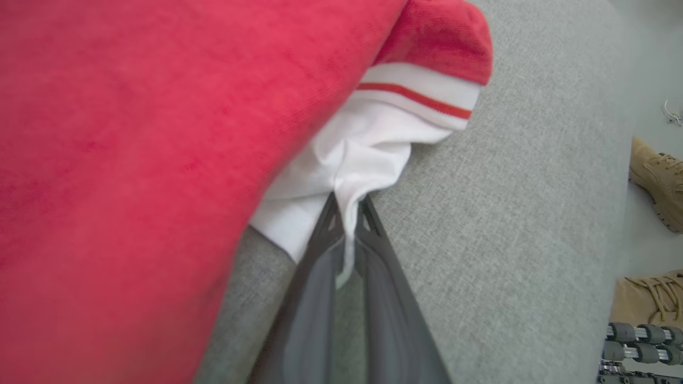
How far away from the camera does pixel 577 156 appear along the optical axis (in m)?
0.147

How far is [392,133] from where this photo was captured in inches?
3.81

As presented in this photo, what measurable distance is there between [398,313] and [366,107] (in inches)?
2.77

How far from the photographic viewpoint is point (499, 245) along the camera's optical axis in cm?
10.8

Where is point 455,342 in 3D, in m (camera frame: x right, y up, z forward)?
(0.040, -0.055, 0.089)

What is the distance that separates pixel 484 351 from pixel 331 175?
0.083 metres

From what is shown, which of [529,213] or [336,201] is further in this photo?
[529,213]

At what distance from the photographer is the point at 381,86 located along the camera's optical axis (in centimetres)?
9.6

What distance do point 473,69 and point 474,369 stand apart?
0.103 m

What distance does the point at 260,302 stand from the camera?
0.079 m

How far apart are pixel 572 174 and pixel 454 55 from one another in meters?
0.112

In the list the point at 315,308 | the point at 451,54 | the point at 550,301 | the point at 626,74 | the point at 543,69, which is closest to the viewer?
the point at 315,308

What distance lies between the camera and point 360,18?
0.068 meters

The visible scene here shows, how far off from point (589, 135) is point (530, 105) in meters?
0.048

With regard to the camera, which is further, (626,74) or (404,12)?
(626,74)

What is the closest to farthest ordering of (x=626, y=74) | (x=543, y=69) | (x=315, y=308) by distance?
(x=315, y=308)
(x=543, y=69)
(x=626, y=74)

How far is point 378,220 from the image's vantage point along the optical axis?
0.278 feet

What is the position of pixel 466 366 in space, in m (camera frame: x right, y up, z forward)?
(0.043, -0.062, 0.087)

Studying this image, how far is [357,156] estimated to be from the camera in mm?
93

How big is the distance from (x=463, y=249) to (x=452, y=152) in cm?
4.5

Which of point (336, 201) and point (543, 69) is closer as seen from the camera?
point (336, 201)

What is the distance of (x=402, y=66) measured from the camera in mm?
90

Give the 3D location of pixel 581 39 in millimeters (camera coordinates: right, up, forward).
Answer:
(203, 123, 210)
